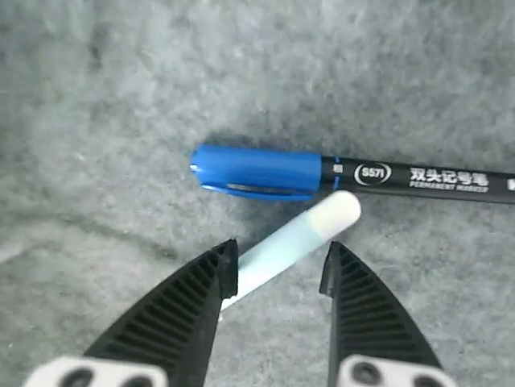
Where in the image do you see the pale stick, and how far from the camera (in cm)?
(310, 230), 12 cm
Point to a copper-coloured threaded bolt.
I can't answer that: there isn't a copper-coloured threaded bolt in the photo.
